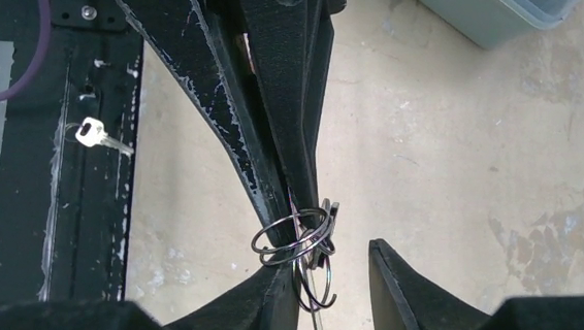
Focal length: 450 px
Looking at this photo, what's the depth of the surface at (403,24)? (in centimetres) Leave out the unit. 47.6
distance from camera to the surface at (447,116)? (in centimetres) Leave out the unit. 47.1
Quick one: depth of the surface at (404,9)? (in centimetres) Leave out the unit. 47.8
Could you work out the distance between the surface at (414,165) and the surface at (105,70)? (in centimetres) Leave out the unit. 32.0
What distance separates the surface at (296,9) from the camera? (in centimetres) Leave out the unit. 10.6
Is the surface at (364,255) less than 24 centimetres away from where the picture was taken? No
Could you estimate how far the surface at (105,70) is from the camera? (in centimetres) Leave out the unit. 44.6
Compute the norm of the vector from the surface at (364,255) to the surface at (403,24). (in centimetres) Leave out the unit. 25.1
